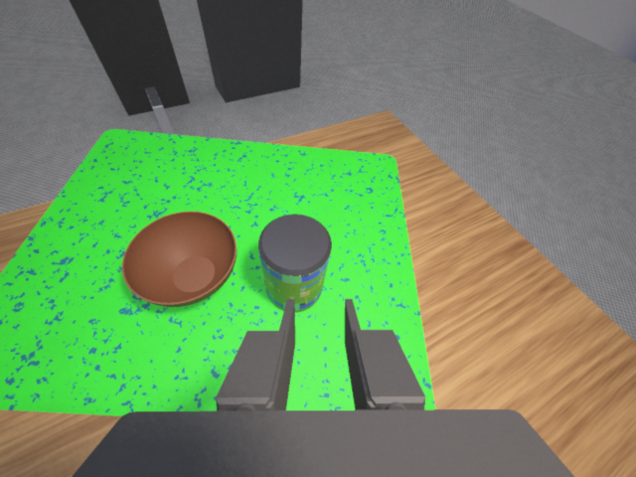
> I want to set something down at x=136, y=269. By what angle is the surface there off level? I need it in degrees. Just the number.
65
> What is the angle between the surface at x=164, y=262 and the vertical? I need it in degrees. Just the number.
47
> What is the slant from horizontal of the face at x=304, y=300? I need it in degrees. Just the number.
90
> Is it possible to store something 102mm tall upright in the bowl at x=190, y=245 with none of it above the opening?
No
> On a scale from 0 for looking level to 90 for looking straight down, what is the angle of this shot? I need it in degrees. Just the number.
56
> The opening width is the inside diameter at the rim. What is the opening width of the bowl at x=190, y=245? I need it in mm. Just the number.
119
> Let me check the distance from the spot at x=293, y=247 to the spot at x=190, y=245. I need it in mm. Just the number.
178
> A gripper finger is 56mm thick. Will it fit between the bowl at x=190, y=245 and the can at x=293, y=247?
No
